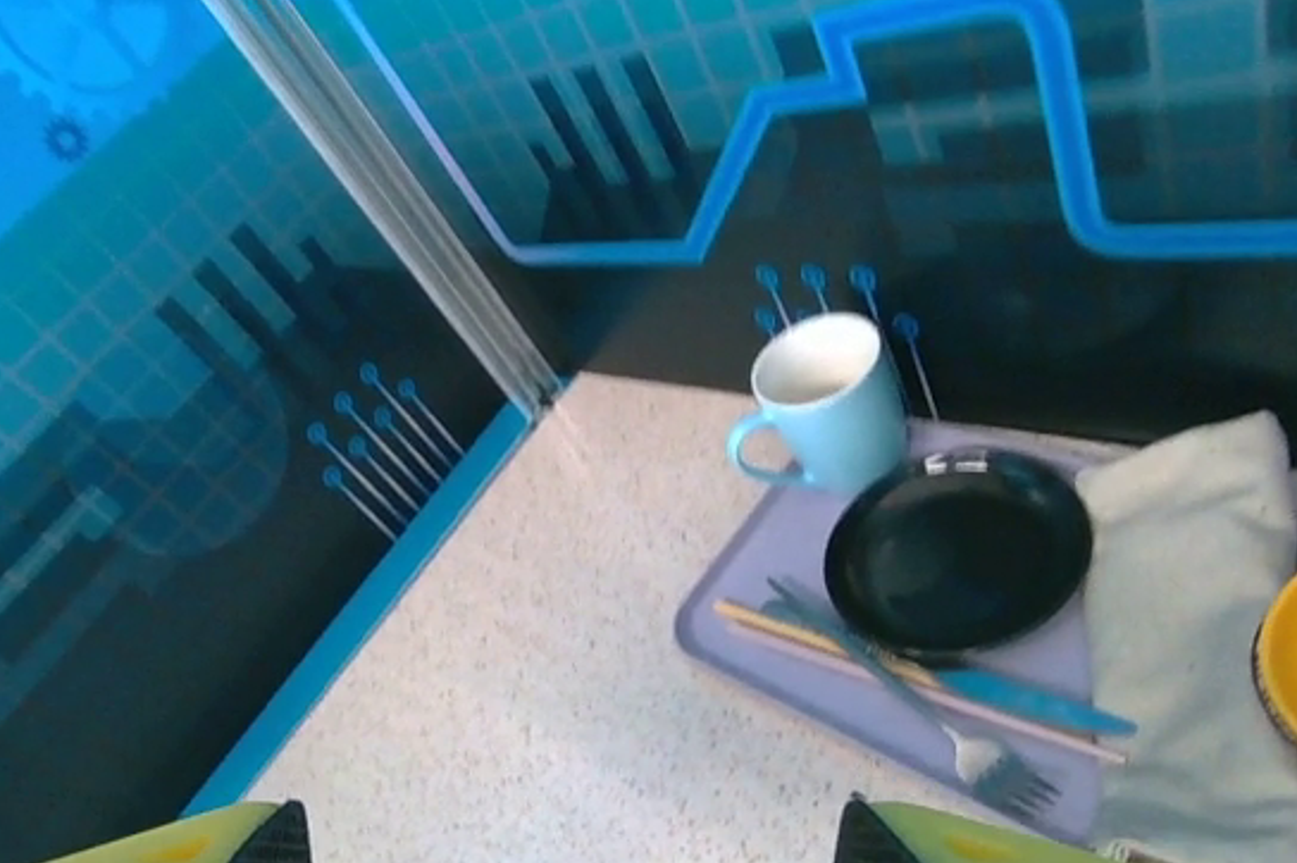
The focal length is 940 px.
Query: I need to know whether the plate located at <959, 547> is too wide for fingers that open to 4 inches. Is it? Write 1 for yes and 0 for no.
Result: 1
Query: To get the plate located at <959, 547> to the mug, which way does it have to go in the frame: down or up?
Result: up
